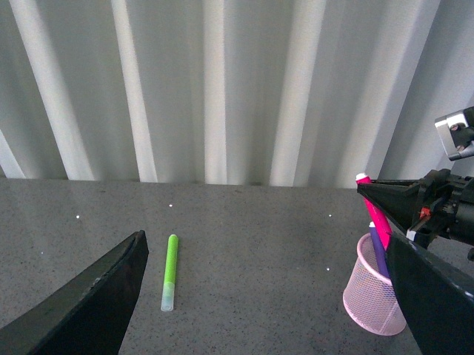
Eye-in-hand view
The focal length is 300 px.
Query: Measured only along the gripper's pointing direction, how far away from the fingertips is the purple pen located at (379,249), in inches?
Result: 8.0
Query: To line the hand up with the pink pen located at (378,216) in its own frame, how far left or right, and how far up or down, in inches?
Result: right by 5.7 and down by 4.9
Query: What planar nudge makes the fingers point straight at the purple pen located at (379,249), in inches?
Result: right by 6.8 and down by 7.5
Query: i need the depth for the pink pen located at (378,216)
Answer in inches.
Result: 12.7
